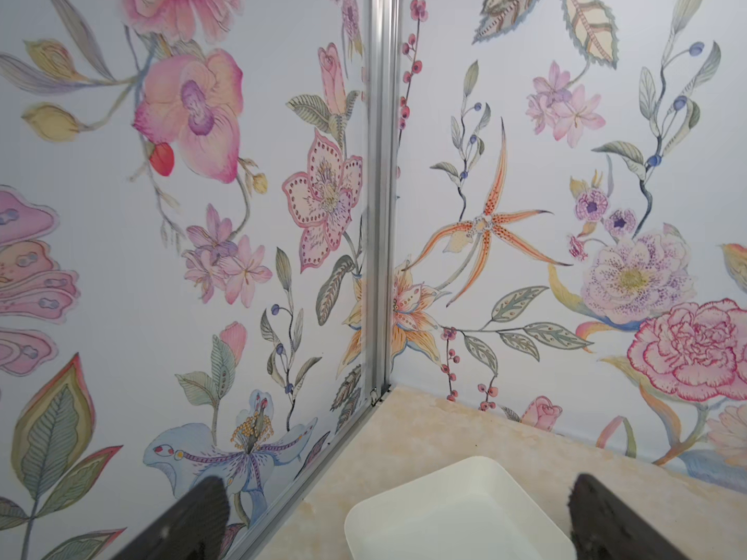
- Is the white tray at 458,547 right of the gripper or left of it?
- The white tray at 458,547? right.
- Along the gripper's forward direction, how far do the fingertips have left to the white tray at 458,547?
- 14.8 centimeters or so.
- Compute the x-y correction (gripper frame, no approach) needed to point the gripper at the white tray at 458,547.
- Move the gripper 6.0 centimeters right and 28.5 centimeters down.
